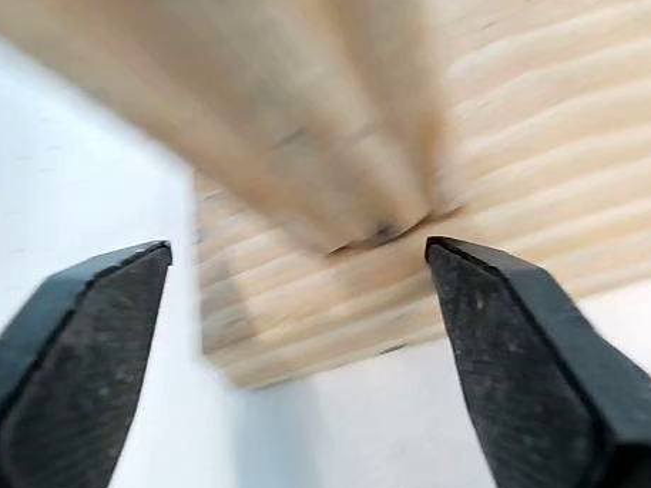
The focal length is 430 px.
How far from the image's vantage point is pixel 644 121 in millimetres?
107

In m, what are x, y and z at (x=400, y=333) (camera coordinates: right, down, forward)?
(0.018, 0.021, 0.106)

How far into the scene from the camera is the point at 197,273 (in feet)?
0.41

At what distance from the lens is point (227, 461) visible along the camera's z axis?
0.11 metres

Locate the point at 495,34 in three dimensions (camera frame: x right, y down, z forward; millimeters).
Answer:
(47, -58, 123)

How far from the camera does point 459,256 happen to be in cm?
8.7

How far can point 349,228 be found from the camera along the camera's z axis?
10.3 centimetres

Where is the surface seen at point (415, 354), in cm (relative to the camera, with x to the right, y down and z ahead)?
(2.1, 2.6, 10.5)

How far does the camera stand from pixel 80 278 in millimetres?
69

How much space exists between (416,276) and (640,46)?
8.0 cm

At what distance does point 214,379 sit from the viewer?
4.51 inches

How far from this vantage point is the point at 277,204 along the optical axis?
0.282 feet

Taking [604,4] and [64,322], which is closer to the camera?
[64,322]

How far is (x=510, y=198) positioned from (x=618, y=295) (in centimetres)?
3.0

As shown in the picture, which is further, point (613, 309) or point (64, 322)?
point (613, 309)

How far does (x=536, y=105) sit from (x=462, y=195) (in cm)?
3.0

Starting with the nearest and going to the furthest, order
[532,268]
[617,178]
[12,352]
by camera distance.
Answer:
[12,352] < [532,268] < [617,178]

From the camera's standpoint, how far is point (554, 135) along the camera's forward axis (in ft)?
0.36

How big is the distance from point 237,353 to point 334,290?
0.100 feet

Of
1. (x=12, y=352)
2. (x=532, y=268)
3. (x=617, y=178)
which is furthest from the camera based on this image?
(x=617, y=178)

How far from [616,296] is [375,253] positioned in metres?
0.05

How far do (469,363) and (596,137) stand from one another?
66 mm
